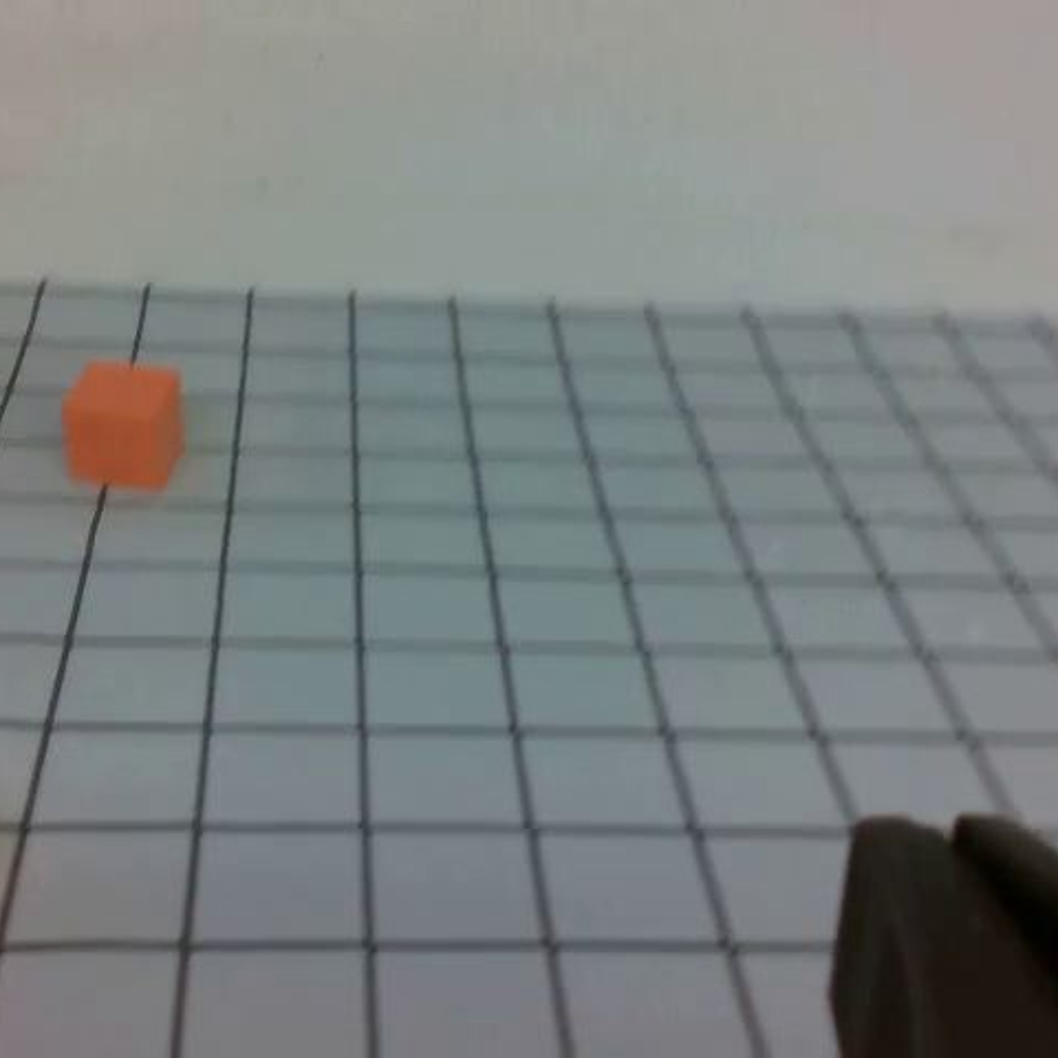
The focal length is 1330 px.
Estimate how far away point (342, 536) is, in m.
0.49
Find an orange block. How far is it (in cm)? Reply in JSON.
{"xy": [122, 417], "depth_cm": 47.9}
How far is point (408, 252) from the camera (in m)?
0.62
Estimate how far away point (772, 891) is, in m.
0.37
